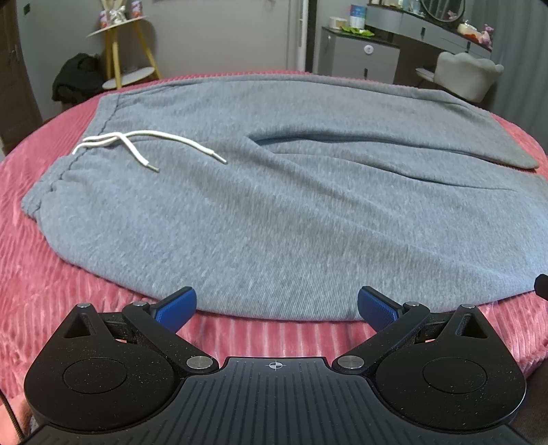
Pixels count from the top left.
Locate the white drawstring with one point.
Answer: (x=128, y=145)
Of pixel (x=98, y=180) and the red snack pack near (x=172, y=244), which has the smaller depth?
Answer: Not in view
